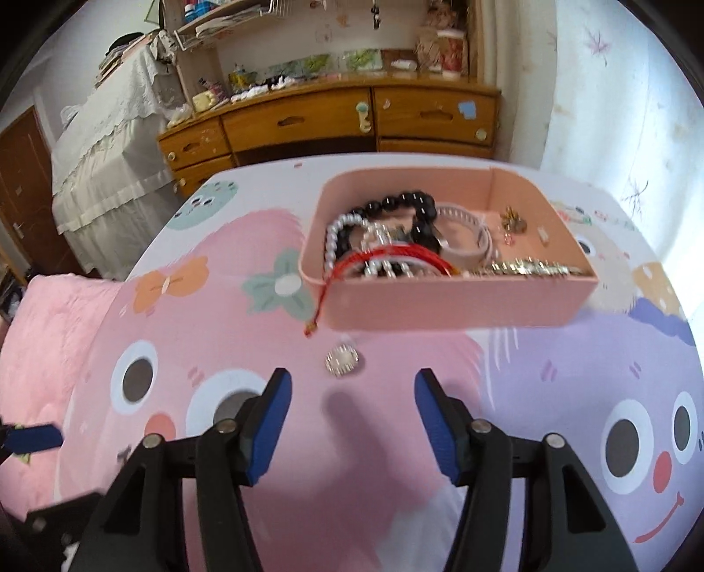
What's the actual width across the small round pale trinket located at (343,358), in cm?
2.0 centimeters.
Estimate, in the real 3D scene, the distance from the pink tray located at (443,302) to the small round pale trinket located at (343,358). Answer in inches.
2.6 inches.
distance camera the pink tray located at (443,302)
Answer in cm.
13.7 centimeters.
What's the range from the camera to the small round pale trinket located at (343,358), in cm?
15.5 centimeters.
